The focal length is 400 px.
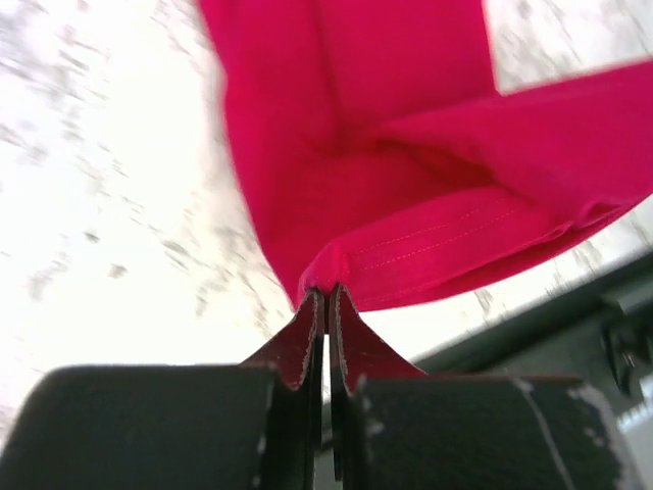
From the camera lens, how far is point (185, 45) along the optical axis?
235mm

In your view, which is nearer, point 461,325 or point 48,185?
point 48,185

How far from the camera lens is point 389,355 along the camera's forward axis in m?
0.08

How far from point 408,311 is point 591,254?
18.1 centimetres

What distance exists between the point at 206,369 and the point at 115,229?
0.777 ft

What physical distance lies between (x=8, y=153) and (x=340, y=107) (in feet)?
0.63

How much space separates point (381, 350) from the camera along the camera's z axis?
0.288 ft

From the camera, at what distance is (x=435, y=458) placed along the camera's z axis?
1.16 inches

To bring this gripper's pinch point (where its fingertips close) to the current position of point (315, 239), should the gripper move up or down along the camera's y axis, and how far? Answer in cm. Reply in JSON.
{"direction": "up", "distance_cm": 2.3}

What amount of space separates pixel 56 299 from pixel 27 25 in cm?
15.2

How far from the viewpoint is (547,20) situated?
304 mm

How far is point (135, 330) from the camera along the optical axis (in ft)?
0.82

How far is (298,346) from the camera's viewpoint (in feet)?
0.29

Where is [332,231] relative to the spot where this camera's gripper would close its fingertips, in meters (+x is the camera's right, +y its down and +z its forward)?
(0.002, -0.028, 0.098)

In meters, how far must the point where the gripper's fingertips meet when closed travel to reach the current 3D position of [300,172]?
0.13

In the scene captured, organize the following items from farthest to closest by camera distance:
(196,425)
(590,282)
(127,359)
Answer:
(590,282)
(127,359)
(196,425)

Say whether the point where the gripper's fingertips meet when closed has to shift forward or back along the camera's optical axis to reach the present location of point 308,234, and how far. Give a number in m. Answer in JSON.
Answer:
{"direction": "forward", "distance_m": 0.099}

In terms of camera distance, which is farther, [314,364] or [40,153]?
[40,153]

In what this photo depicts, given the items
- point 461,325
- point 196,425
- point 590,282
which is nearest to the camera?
point 196,425

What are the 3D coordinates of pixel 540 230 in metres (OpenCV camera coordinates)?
(0.094, -0.007, 0.180)

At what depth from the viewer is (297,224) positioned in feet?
0.82

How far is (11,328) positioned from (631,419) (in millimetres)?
515

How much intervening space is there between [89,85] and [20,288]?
0.403ft

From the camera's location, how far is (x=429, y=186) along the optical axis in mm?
247

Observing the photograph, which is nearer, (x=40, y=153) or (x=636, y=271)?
(x=40, y=153)

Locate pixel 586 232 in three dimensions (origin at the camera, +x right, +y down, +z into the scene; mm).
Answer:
(130, -7, 202)

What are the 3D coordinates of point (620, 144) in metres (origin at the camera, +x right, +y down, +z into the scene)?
(0.133, -0.047, 0.182)
